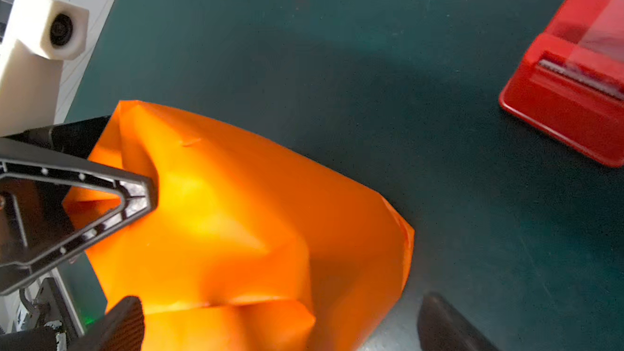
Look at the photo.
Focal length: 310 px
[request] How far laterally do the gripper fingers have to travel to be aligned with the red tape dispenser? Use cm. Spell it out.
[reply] right by thirteen centimetres
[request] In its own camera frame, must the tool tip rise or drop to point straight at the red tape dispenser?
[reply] up
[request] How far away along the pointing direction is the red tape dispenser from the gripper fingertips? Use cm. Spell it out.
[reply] five centimetres
